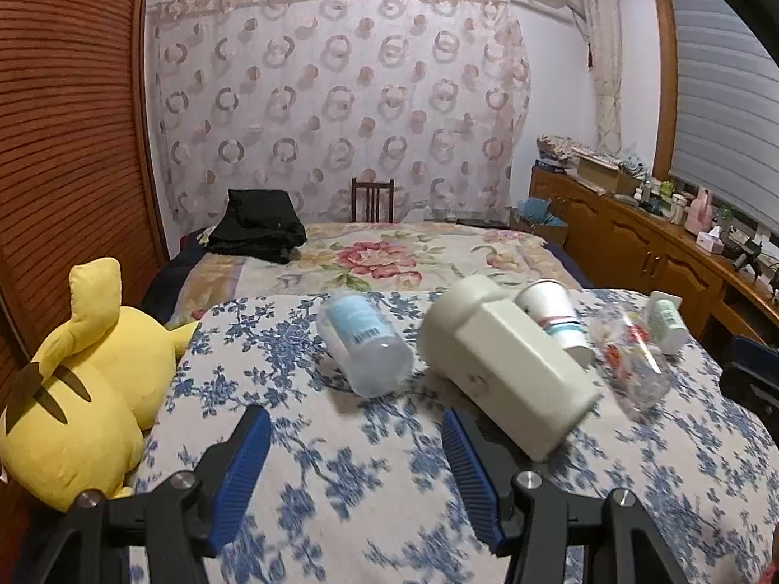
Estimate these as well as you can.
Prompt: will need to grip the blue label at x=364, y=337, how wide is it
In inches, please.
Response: 1.5 in

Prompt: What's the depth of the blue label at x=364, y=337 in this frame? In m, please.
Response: 0.253 m

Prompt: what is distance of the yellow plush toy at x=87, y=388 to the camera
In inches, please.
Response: 15.3 in

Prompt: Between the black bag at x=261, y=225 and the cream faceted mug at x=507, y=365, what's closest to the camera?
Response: the cream faceted mug

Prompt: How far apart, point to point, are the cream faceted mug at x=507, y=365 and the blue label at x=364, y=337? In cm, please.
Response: 10.4 cm

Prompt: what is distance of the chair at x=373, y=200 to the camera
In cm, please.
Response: 199.2 cm

